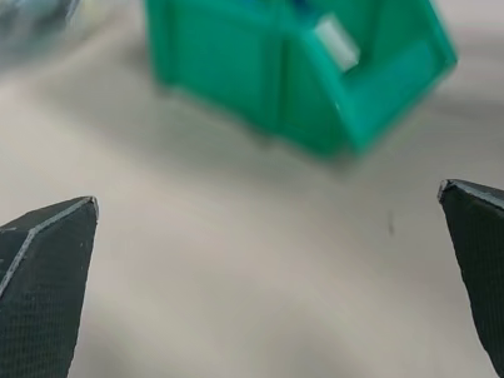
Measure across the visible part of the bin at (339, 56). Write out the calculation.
Physical size ~ 18.5 cm
Endpoints: (148, 25), (444, 73)
Size in the image = sqrt((444 - 148)**2 + (73 - 25)**2) = 300 px
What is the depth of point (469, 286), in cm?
9.0
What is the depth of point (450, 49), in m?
0.293
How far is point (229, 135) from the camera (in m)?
0.291
